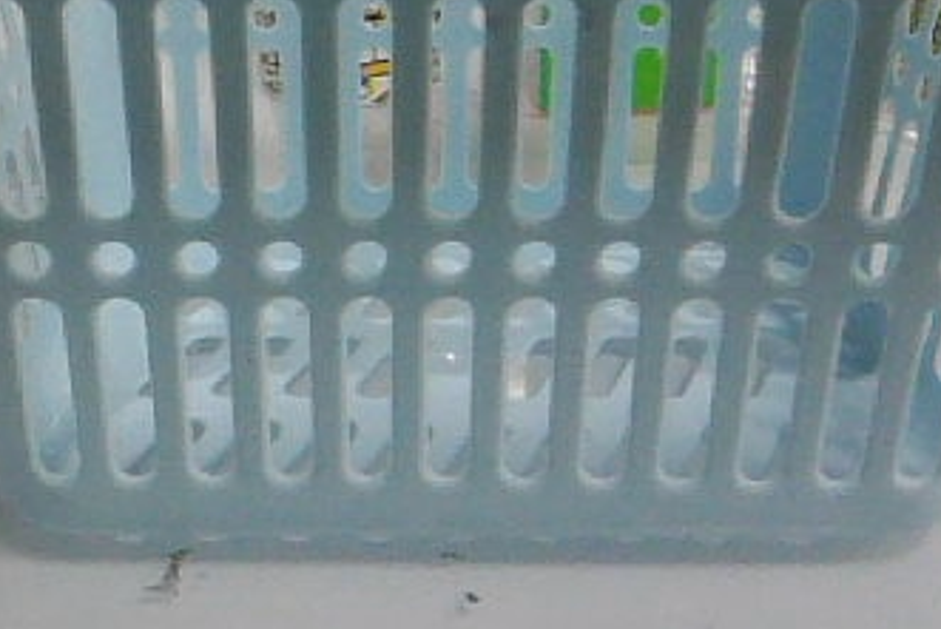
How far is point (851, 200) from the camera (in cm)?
30.7
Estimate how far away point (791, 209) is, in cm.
30.7
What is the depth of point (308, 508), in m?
0.348
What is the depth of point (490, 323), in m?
0.322
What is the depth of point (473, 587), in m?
0.350
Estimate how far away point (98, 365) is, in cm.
32.7
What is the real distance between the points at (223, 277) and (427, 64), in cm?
7.0
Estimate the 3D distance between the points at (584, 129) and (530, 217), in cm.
2.4
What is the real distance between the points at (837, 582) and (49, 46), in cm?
23.2
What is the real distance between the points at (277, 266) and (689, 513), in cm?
12.1
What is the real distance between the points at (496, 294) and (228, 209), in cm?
6.3
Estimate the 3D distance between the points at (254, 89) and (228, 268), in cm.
4.4
